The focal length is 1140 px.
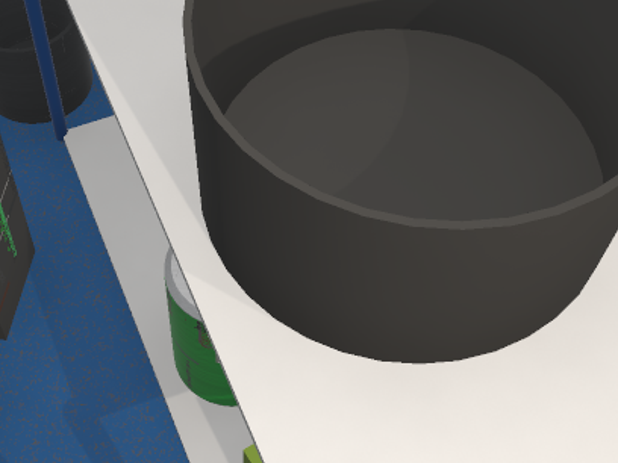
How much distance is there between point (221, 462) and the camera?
2.190 feet

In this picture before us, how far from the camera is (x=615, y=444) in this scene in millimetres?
411

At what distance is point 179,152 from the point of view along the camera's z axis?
472mm

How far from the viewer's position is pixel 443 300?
38.2cm

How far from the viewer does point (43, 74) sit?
0.74m

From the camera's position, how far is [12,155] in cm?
78.8

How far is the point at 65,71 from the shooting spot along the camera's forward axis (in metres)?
0.78

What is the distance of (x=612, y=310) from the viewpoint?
1.447 ft

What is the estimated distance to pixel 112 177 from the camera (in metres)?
0.78
